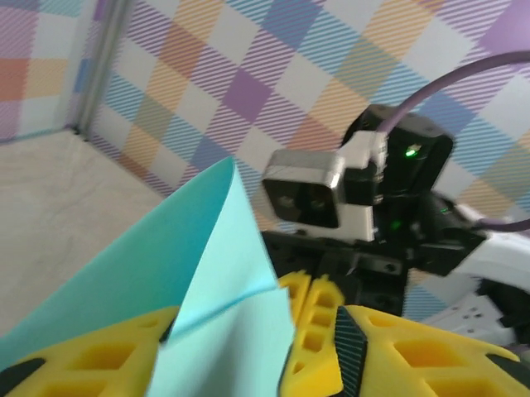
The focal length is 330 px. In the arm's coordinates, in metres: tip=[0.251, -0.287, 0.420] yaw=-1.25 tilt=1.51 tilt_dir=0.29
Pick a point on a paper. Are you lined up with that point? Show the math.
Paper: pixel (186, 368)
Spot straight below the gripper: (233, 357)
Error right in the picture ≈ -0.017 m
Error up in the picture ≈ -0.013 m
Picture right, in the arm's axes = (cos(yaw), sin(yaw)) = (cos(-1.25), sin(-1.25)) = (0.315, -0.949)
Picture up, in the arm's axes = (-sin(yaw), cos(yaw)) = (0.949, 0.315)
Move = error right × picture right + error up × picture up = -0.017 × (0.315, -0.949) + (-0.013) × (0.949, 0.315) = (-0.018, 0.012) m
Target = tip + move = (0.251, -0.287) + (-0.018, 0.012) = (0.233, -0.275) m
Length of the move = √((-0.018)² + 0.012²) = 0.022 m
Lined up (within 0.02 m)? 0.022 ≥ 0.02, so no
